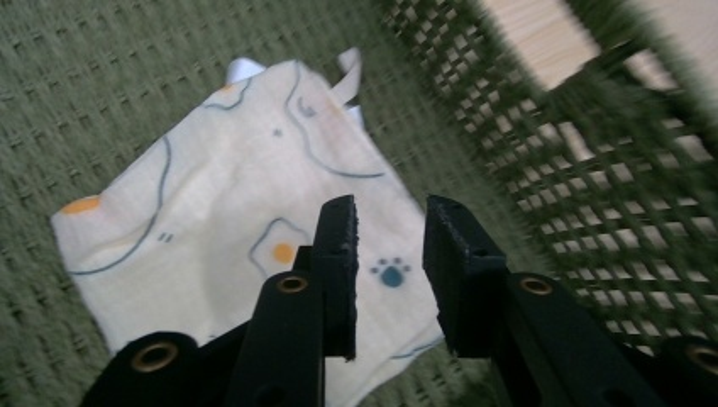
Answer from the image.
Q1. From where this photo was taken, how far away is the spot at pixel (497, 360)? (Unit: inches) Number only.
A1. 2.9

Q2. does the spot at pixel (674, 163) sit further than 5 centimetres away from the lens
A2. yes

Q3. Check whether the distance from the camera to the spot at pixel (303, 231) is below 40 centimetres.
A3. yes

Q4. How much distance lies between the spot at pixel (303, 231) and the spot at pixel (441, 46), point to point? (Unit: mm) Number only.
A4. 119

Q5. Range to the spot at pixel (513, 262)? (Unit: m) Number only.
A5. 0.203

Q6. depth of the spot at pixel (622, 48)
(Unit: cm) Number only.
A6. 11.2

